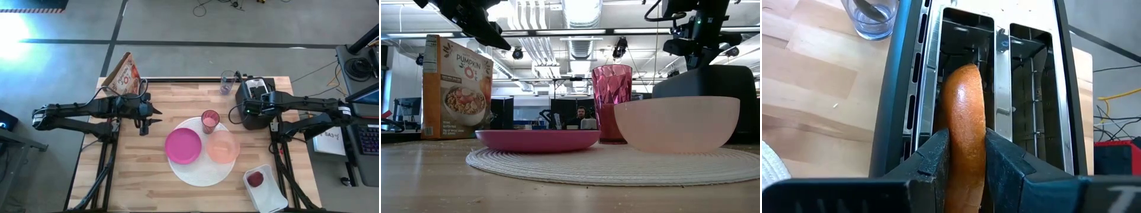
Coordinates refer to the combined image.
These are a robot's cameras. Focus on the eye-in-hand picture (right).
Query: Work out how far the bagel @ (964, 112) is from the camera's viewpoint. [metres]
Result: Its depth is about 0.097 m.
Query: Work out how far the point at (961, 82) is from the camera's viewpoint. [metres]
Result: Its depth is about 0.104 m.
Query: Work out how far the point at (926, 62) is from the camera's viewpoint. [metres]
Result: Its depth is about 0.108 m.
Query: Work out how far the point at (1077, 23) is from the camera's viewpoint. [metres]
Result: Its depth is about 1.632 m.
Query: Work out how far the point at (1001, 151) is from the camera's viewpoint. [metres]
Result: Its depth is about 0.077 m.
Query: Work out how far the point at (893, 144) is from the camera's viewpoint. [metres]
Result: Its depth is about 0.096 m.
